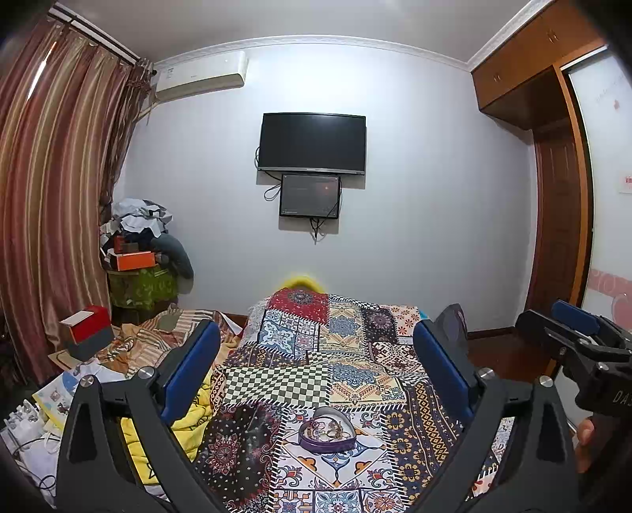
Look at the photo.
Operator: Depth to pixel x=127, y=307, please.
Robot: 129 cm
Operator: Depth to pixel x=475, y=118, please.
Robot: 150 cm
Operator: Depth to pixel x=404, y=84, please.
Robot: 148 cm
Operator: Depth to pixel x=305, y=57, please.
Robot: 147 cm
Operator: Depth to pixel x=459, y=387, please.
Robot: 7 cm
